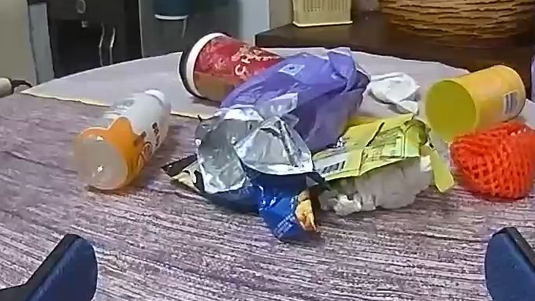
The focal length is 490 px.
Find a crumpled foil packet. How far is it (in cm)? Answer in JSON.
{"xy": [254, 157], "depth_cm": 34.1}
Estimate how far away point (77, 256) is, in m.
0.100
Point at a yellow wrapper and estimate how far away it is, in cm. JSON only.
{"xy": [376, 148], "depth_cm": 36.1}
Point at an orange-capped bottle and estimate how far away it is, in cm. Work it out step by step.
Pixel: (124, 139)
Opposite edges: (105, 114), (144, 169)
Size in pixels = √((144 − 105)² + (169 − 114)²) = 67 px
Physical size ≈ 5.7 cm
Distance = focal length × physical size / size in pixels = 490 × 5.7 / 67 = 41.7 cm
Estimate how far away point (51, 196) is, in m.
0.384
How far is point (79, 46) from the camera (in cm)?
105.9
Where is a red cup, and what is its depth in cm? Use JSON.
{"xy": [229, 65], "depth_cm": 54.5}
